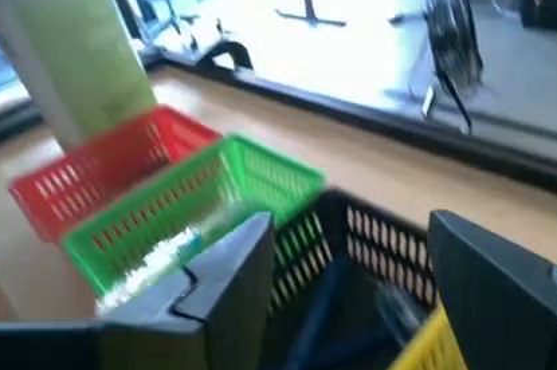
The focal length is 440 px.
the green basket at (235, 172) forward separation from the jaw tips along the tool axis (cm): 24.5
the green basket at (235, 172) horizontal offset from tool tip (cm; use signs: + is right): -8.1
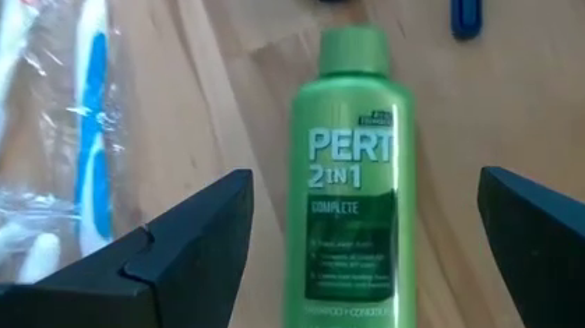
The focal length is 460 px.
the toothbrush at (91, 70) forward separation from the jaw tips along the tool axis (cm): 5.6
the green bottle at (348, 314) horizontal offset from tool tip (cm; use signs: + is right): -0.6
